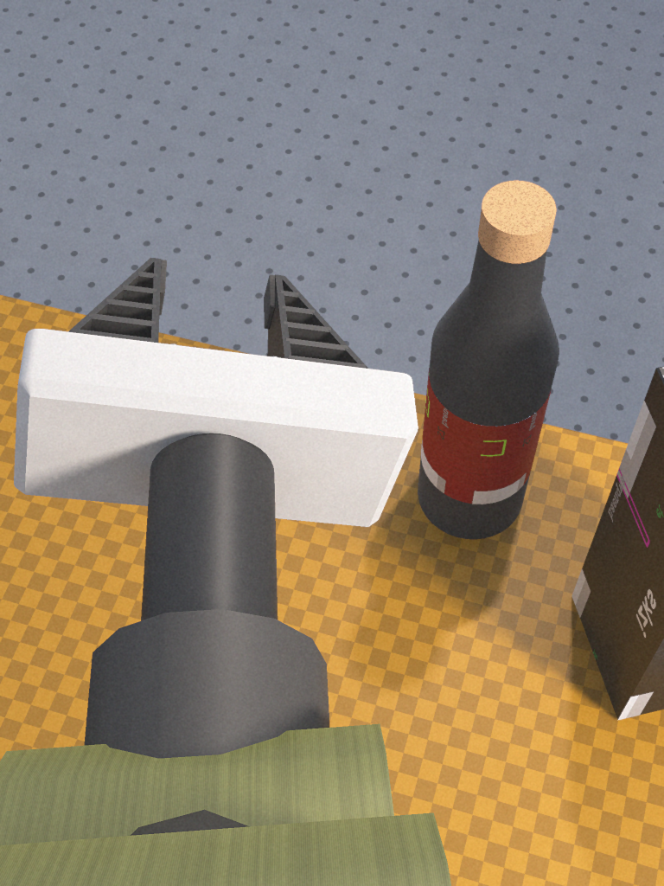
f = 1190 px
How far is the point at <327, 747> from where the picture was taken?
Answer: roughly 29.5 cm
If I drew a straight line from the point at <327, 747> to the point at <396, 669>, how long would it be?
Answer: roughly 33.0 cm
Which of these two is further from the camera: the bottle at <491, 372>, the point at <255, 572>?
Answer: the bottle at <491, 372>
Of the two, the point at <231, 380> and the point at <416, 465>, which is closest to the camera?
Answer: the point at <231, 380>
